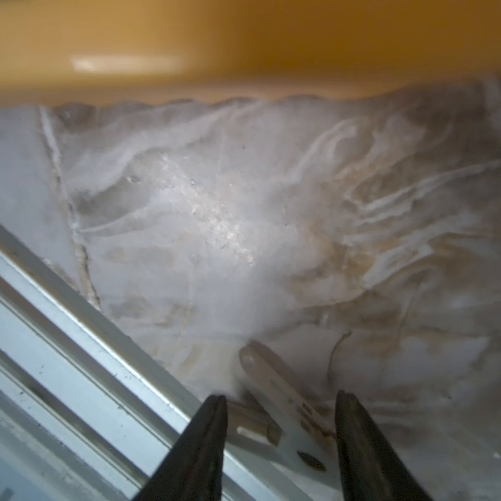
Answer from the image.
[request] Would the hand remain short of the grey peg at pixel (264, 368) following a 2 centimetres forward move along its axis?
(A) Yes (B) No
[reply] B
